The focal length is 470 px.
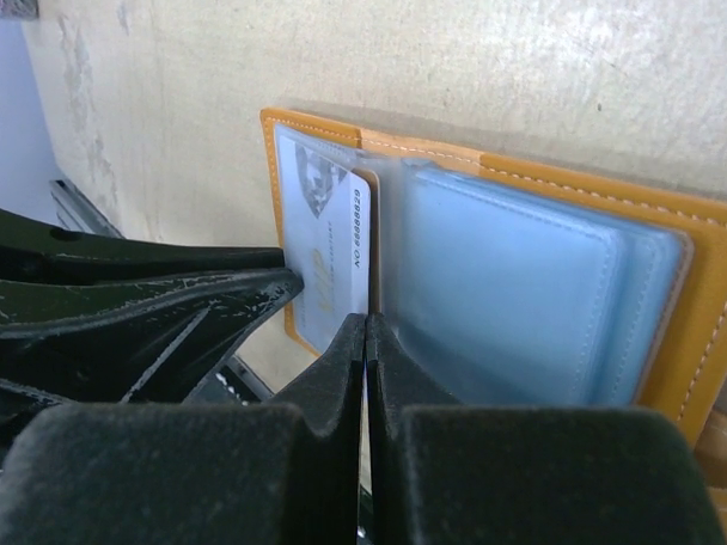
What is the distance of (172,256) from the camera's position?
17.0 centimetres

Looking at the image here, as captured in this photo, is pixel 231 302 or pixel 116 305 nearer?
pixel 116 305

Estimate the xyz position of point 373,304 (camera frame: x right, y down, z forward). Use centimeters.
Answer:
(0.3, 1.0, 15.3)

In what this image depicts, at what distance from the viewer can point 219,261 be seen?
0.176m

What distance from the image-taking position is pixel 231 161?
225 millimetres

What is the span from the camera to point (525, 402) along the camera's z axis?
11.7cm

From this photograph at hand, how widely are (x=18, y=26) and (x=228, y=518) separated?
2.210 feet

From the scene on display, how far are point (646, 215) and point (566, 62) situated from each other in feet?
0.119

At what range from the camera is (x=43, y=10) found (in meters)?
0.415

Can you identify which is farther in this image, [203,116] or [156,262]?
[203,116]

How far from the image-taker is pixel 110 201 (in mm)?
426

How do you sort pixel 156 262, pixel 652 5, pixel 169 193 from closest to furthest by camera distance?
pixel 652 5, pixel 156 262, pixel 169 193

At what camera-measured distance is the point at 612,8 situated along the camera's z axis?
8.9 cm

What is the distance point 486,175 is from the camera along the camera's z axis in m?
0.114

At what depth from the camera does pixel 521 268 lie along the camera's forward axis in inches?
4.19

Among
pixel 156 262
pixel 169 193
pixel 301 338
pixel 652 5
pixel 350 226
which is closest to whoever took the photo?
pixel 652 5

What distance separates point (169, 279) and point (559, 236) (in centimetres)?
12.6

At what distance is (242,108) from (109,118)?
0.696ft

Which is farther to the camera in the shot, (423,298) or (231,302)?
(231,302)

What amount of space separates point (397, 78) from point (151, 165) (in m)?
0.237

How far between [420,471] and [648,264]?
0.247 ft

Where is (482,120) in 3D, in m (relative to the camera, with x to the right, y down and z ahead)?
(0.030, -0.038, 0.117)

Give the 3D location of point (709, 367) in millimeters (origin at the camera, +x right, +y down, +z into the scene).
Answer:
(67, 18, 88)
